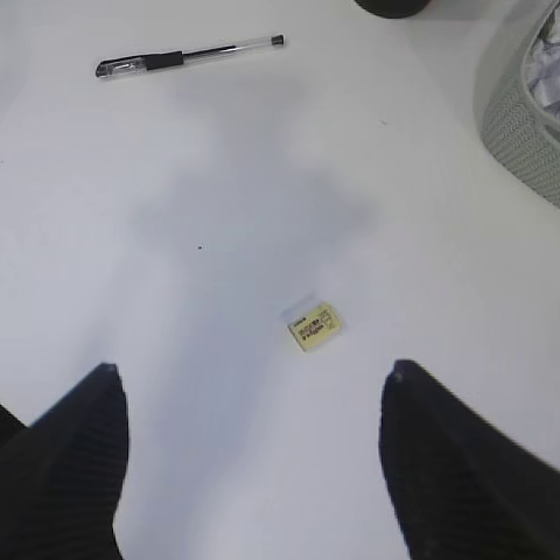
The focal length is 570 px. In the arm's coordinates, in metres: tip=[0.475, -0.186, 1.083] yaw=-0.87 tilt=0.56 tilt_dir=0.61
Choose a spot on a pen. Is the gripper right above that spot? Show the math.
Pen: pixel (140, 63)
Spot straight below the gripper: (223, 345)
Gap right in the image ≈ -0.063 m
Gap up in the image ≈ 0.220 m
Image right, in the arm's axes = (cos(yaw), sin(yaw)) = (cos(-0.87), sin(-0.87)) = (0.645, -0.764)
Image up, in the arm's axes = (-sin(yaw), cos(yaw)) = (0.764, 0.645)
Move = gap right × image right + gap up × image up = -0.063 × (0.645, -0.764) + 0.220 × (0.764, 0.645) = (0.127, 0.190) m
Target = tip + move = (0.475, -0.186) + (0.127, 0.190) = (0.602, 0.004) m
Length of the move = √(0.127² + 0.190²) = 0.229 m
Lined up (within 0.02 m)? 0.229 ≥ 0.02, so no
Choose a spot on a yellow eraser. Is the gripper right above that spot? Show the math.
Yellow eraser: pixel (319, 326)
Spot straight below the gripper: (223, 345)
Gap right in the image ≈ 0.068 m
Gap up in the image ≈ 0.013 m
Image right, in the arm's axes = (cos(yaw), sin(yaw)) = (cos(-0.87), sin(-0.87)) = (0.645, -0.764)
Image up, in the arm's axes = (-sin(yaw), cos(yaw)) = (0.764, 0.645)
Move = gap right × image right + gap up × image up = 0.068 × (0.645, -0.764) + 0.013 × (0.764, 0.645) = (0.054, -0.044) m
Target = tip + move = (0.475, -0.186) + (0.054, -0.044) = (0.529, -0.230) m
Length of the move = √(0.054² + (-0.044)²) = 0.070 m
Lined up (within 0.02 m)? 0.070 ≥ 0.02, so no
